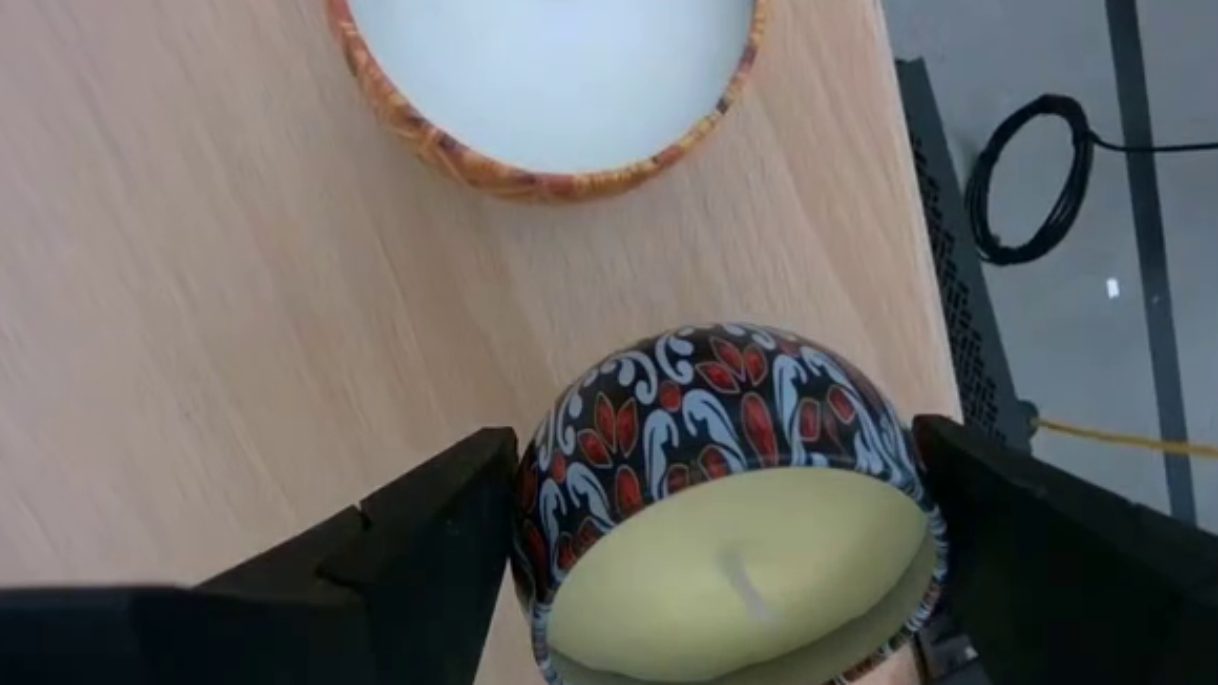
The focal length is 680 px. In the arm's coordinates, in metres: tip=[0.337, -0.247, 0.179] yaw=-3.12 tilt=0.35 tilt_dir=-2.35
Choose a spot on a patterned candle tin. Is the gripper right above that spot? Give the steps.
Patterned candle tin: pixel (723, 526)
Where the gripper would land: (713, 444)
Offset right in the picture ≈ -0.005 m
Offset up in the picture ≈ -0.006 m
Picture right, in the arm's axes = (cos(yaw), sin(yaw)) = (cos(-3.12), sin(-3.12)) = (-1.000, -0.022)
Picture up, in the arm's axes = (-sin(yaw), cos(yaw)) = (0.022, -1.000)
Move = offset right · picture right + offset up · picture up = -0.005 · (-1.000, -0.022) + (-0.006) · (0.022, -1.000) = (0.005, 0.006) m
Goal = tip + move = (0.337, -0.247) + (0.005, 0.006) = (0.342, -0.241) m
Distance to move = √(0.005² + 0.006²) = 0.008 m
Lined up (within 0.02 m)? 0.008 < 0.02, so yes
